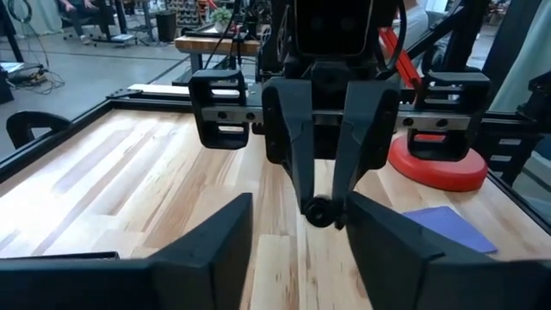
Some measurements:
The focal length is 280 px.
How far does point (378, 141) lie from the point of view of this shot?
6.3in
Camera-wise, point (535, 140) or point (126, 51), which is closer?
point (535, 140)
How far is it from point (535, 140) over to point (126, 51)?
214.3in
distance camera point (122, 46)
195.9in
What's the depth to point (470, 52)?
21.5in
